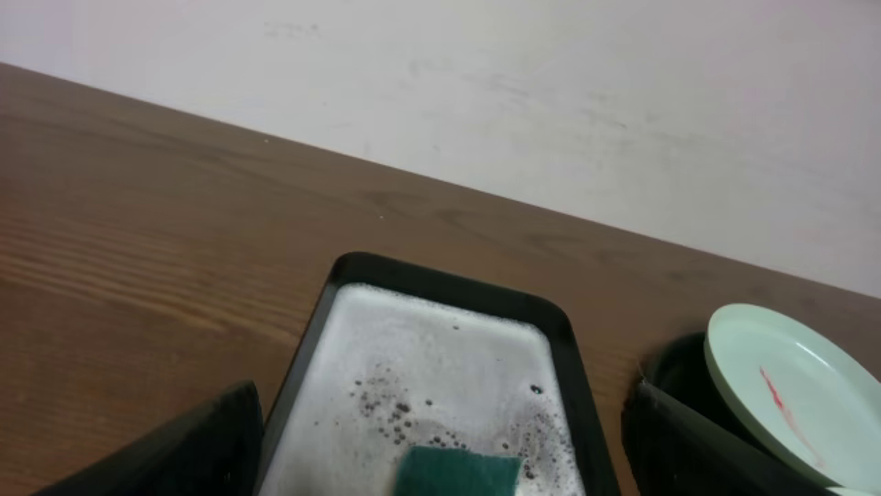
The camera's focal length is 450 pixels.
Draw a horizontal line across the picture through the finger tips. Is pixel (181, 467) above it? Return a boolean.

False

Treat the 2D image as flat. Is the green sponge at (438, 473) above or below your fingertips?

Below

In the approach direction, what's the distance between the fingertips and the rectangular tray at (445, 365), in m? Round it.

0.17

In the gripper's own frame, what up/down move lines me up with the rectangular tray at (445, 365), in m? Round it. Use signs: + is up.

-0.14

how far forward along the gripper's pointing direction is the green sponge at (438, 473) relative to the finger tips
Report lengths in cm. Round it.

8

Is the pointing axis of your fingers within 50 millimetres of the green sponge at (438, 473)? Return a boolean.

False

